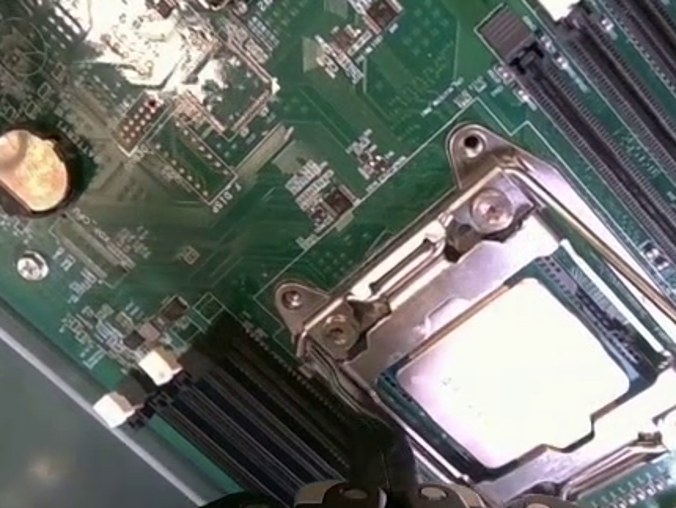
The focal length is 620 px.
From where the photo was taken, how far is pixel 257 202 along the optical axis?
14.5cm

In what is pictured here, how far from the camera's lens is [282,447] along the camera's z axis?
0.555 feet

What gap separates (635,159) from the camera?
127mm

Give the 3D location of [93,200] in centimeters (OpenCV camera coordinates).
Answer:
(-6.0, -1.3, 15.0)

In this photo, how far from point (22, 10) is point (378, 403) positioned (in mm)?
123

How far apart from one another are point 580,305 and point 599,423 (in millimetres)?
32

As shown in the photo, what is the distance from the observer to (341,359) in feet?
0.500

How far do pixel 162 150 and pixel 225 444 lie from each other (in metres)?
0.083

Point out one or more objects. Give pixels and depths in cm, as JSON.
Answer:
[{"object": "metal cover", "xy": [481, 269], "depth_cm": 13.6}, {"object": "chip", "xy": [516, 382], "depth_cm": 14.5}]

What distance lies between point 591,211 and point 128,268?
0.364ft

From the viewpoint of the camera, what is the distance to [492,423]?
0.151m

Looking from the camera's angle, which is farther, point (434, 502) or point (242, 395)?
point (242, 395)

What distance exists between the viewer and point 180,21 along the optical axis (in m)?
0.132

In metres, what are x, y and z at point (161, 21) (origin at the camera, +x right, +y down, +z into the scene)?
(-0.038, -0.050, 0.133)

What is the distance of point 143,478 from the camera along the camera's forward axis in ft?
0.551

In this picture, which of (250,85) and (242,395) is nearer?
(250,85)

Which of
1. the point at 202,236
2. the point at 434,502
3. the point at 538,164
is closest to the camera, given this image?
the point at 434,502

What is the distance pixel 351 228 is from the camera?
0.145 m
